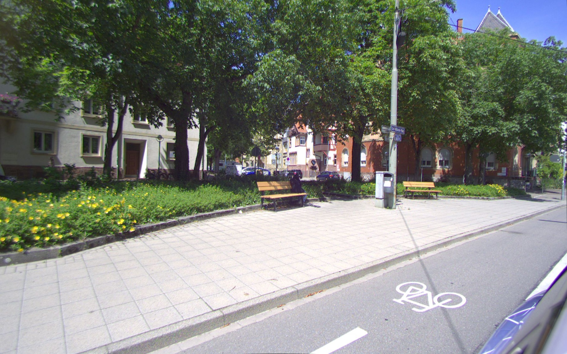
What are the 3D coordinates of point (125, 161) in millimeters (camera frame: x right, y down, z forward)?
(-13560, -993, 25763)

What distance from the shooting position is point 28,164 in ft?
65.7

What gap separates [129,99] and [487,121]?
66.4ft

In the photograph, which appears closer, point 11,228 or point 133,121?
point 11,228

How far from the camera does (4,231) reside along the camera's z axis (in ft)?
12.7

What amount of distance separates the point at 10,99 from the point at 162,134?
10.8 m

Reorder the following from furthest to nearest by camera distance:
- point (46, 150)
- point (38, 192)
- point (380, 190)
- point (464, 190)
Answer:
point (46, 150)
point (464, 190)
point (380, 190)
point (38, 192)

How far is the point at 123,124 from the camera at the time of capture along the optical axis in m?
24.9

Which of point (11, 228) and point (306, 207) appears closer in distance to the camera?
point (11, 228)

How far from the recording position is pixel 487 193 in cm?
1669

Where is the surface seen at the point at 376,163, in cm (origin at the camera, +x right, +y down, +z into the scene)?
(1184, -116, 3592)

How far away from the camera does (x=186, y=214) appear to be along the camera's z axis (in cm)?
675

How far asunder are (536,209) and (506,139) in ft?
24.7

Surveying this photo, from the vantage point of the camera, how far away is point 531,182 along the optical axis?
97.1ft

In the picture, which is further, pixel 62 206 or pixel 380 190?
pixel 380 190

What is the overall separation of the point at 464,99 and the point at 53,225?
22.7 metres

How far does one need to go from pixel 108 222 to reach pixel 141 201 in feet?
3.64

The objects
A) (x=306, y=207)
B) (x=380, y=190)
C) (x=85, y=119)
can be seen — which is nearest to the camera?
(x=306, y=207)

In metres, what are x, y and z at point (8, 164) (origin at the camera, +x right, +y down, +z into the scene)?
(-17.74, -0.59, 19.19)

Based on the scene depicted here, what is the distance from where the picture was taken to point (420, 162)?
32.7 meters

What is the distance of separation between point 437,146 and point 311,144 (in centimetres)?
2676

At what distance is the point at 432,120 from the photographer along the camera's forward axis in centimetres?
1890

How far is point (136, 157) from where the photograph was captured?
2644cm
